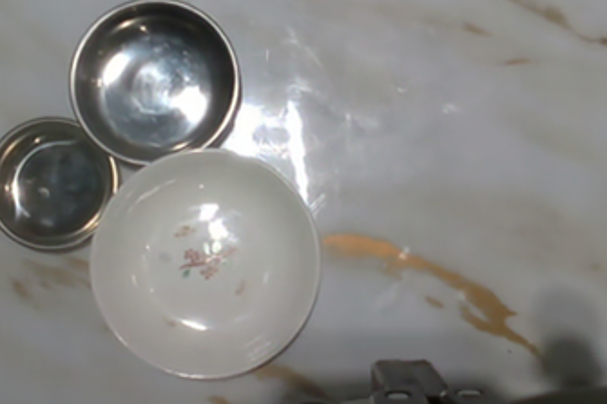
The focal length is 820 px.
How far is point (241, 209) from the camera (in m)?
0.377
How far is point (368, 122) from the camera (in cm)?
38.4
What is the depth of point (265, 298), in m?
0.374
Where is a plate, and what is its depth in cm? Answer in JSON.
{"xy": [205, 245], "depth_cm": 37.6}
